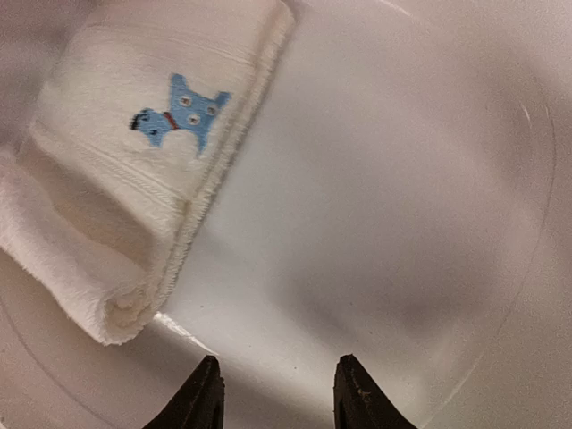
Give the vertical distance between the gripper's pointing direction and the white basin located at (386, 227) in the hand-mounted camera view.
up by 2.5 centimeters
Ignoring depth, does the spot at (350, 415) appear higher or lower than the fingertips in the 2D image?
lower
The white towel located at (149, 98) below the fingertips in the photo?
no
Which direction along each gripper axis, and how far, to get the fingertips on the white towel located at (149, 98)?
left by 6.1 centimeters, up by 8.1 centimeters, forward by 7.7 centimeters
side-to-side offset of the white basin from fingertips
right by 4.9 centimeters
